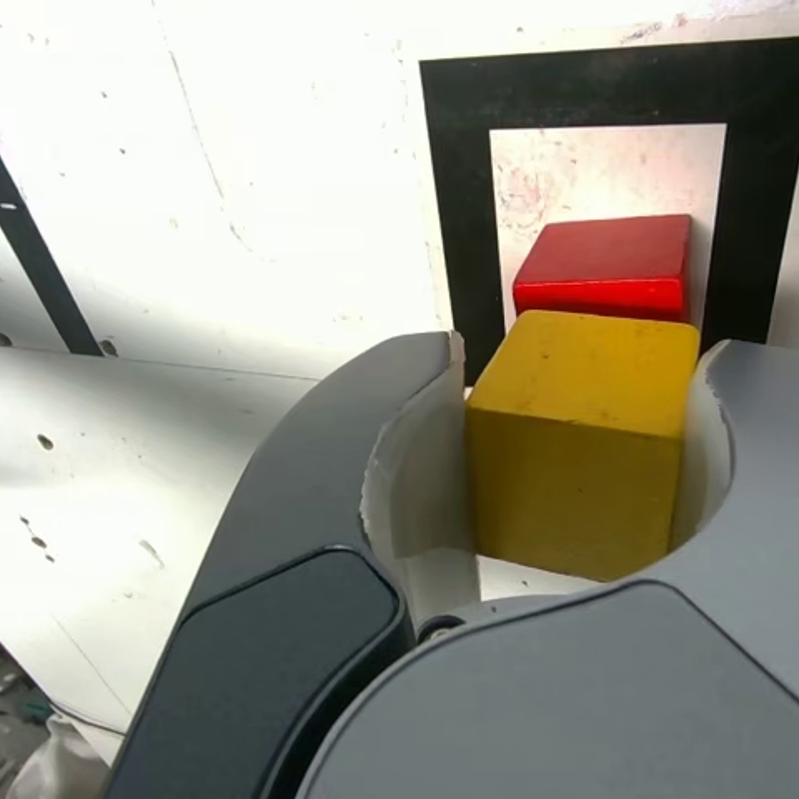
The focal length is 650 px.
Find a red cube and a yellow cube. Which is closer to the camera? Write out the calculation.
Red cube: pixel (606, 265), depth ≈ 15.9 cm
Yellow cube: pixel (581, 436), depth ≈ 11.3 cm
Comparison: 11.3 < 15.9
Closer to the camera: yellow cube
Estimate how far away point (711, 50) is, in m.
0.152
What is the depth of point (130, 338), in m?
0.275
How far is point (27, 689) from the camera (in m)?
3.072
